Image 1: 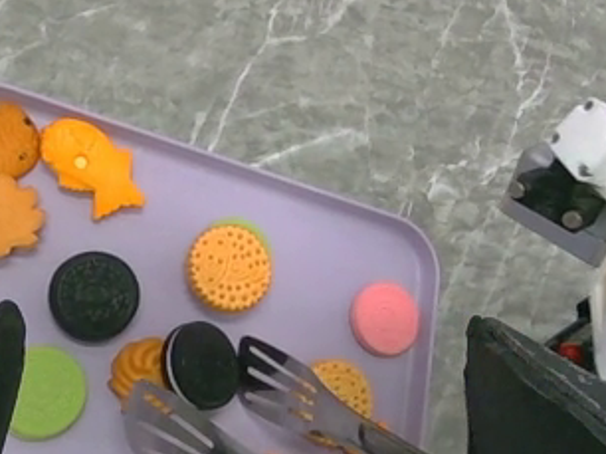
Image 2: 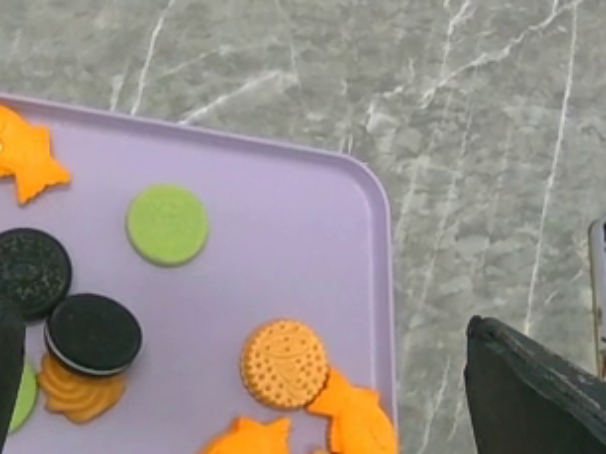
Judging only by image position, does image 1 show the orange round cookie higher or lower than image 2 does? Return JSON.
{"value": "higher"}
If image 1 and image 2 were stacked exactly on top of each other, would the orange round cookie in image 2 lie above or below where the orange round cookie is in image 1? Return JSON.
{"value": "below"}
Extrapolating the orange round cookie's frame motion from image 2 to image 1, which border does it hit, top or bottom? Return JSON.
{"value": "top"}
